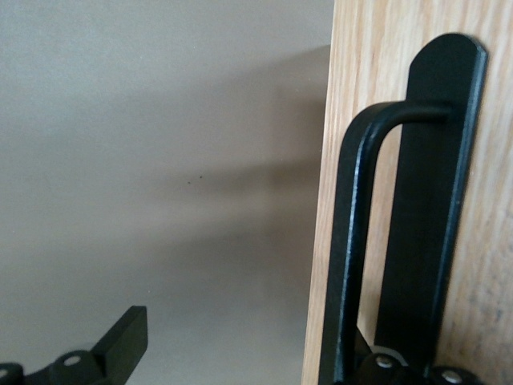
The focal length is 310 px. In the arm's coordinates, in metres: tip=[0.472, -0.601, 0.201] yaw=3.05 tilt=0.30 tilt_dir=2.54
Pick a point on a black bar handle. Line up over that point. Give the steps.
Black bar handle: pixel (357, 241)
Spot straight below the gripper: (200, 192)
Error right in the picture ≈ 0.028 m
Error up in the picture ≈ 0.057 m (as if seen from straight overhead; perspective puts the point's pixel below the landing spot)
Picture right, in the arm's axes = (cos(yaw), sin(yaw)) = (cos(3.05), sin(3.05)) = (-0.996, 0.091)
Picture up, in the arm's axes = (-sin(yaw), cos(yaw)) = (-0.091, -0.996)
Move = error right · picture right + error up · picture up = 0.028 · (-0.996, 0.091) + 0.057 · (-0.091, -0.996) = (-0.033, -0.054) m
Goal = tip + move = (0.472, -0.601) + (-0.033, -0.054) = (0.439, -0.655) m
Distance to move = √((-0.033)² + (-0.054)²) = 0.063 m
Lined up before moving (within 0.02 m)? 0.063 ≥ 0.02, so no
